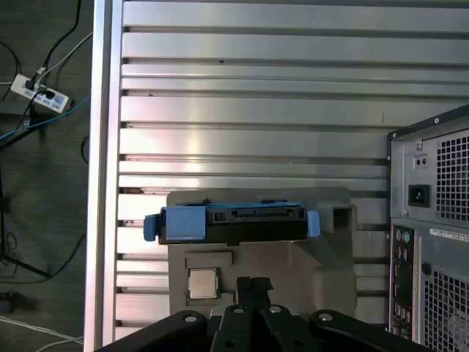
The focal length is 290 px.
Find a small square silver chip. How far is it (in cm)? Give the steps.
Pixel: (203, 283)
Edges: (188, 283), (220, 283)
Size in pixels = 220 - 188 = 32 px
Real size ≈ 3.7 cm
Distance from the camera = focal length × real size / size in pixels = 290 × 3.7 / 32 = 33.5 cm
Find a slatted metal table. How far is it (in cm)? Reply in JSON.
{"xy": [249, 95], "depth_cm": 36.0}
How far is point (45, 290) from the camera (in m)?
1.175
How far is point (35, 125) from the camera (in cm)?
116.7
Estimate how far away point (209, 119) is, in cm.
35.8
